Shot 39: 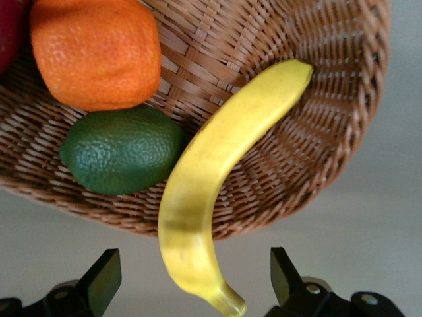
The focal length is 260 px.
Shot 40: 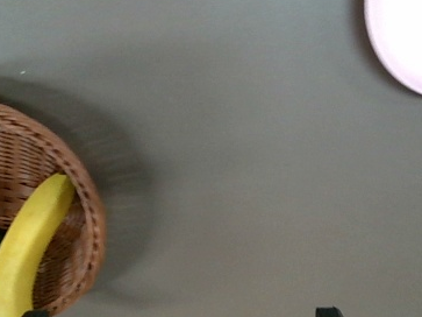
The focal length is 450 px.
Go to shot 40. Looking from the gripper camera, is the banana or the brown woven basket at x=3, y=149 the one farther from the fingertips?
brown woven basket

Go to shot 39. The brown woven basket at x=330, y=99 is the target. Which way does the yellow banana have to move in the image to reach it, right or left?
right

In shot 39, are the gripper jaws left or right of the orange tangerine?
right

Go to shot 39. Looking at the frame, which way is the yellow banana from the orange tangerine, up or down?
down

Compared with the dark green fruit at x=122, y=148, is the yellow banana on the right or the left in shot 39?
right

